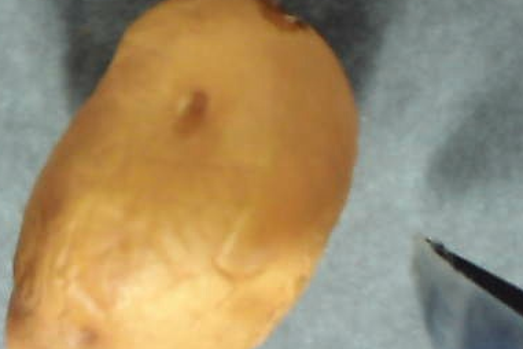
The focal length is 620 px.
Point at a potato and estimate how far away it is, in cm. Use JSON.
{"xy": [190, 195], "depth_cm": 10.0}
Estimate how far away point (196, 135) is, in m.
0.10
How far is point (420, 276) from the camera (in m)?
0.13
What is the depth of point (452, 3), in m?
0.13
